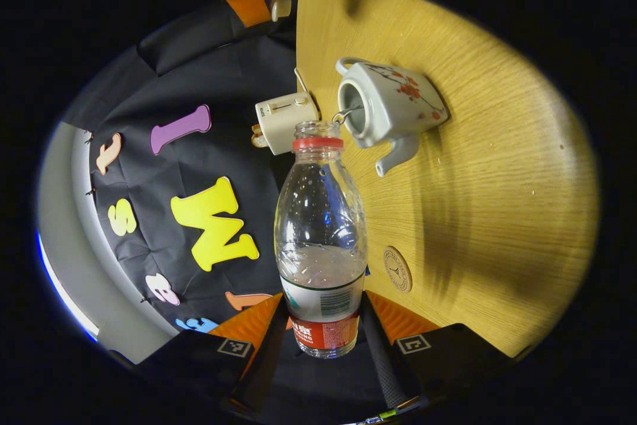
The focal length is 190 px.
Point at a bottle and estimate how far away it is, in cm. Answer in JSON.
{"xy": [319, 220], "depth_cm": 9.4}
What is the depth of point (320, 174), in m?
0.096
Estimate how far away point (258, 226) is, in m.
0.581
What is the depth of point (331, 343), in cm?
11.3
